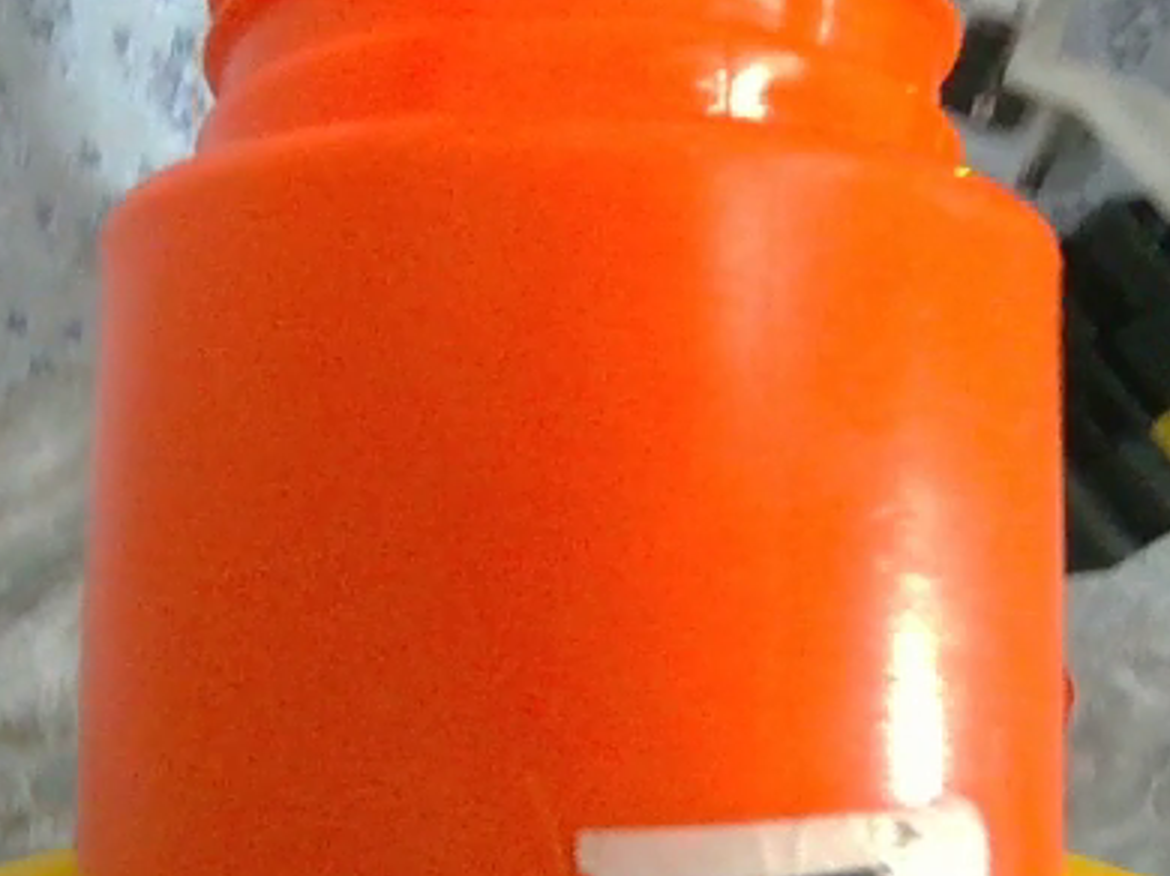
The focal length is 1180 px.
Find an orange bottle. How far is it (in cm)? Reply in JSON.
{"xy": [574, 652], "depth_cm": 5.0}
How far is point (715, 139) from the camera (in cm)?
5.2
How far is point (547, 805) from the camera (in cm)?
4.9
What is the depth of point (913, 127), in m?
0.07
